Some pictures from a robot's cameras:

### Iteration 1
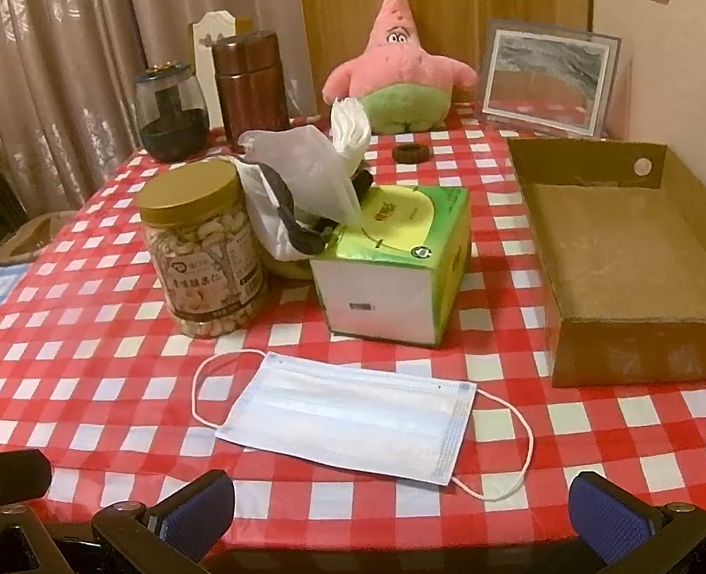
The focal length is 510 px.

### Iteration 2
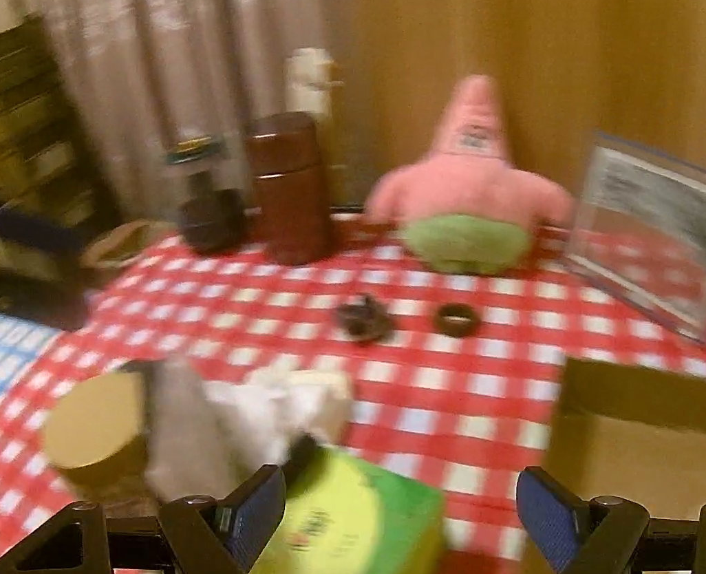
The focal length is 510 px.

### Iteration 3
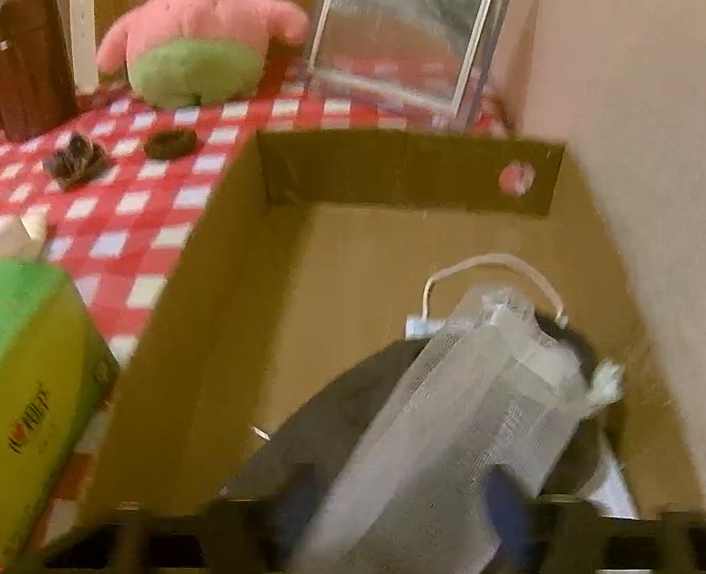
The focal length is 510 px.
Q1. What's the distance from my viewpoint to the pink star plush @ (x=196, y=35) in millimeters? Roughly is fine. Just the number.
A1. 472

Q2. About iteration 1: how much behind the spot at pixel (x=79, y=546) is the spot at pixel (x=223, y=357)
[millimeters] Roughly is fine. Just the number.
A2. 365

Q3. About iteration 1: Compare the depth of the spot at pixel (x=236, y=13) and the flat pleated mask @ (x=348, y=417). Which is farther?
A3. spot at pixel (x=236, y=13)

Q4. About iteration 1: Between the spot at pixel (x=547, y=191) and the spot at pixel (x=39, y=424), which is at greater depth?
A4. spot at pixel (x=547, y=191)

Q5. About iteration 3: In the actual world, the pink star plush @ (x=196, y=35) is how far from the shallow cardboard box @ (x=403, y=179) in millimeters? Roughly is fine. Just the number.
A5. 297

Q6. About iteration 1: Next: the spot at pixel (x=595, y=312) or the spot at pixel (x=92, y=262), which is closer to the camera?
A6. spot at pixel (x=595, y=312)

